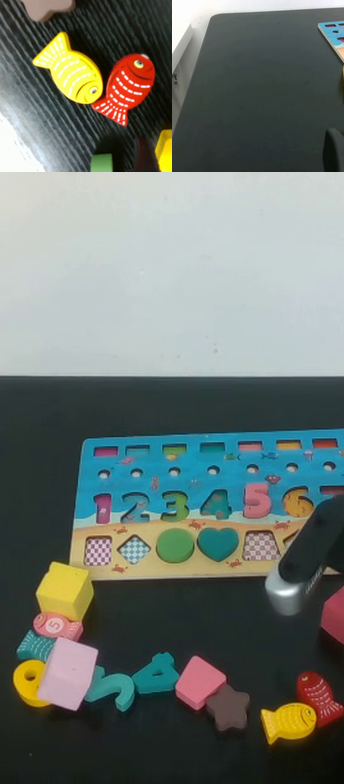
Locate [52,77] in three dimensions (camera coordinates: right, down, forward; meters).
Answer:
(-0.020, -0.005, 0.138)

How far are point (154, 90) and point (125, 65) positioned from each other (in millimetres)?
28

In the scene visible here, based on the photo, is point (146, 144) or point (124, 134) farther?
point (124, 134)

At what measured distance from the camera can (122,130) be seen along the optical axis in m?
0.14

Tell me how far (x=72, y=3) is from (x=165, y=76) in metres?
0.07

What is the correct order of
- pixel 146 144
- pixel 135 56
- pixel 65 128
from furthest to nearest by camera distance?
pixel 65 128 > pixel 135 56 > pixel 146 144

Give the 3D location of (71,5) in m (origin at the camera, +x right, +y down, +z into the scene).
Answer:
(-0.008, -0.042, 0.119)

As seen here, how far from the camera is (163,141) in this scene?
0.13m

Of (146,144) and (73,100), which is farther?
(73,100)

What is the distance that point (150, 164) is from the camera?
8.4 cm

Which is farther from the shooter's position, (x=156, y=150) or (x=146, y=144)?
(x=156, y=150)

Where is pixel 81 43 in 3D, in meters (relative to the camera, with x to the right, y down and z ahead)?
(-0.003, -0.025, 0.133)

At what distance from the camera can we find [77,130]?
14.5 cm

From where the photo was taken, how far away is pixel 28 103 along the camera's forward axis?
0.14m

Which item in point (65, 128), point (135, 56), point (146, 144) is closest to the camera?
point (146, 144)

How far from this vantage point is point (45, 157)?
150 millimetres

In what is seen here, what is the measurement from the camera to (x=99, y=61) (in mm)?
135

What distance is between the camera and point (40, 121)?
5.69 inches

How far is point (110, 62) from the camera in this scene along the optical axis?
135 millimetres

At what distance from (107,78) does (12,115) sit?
0.06 m
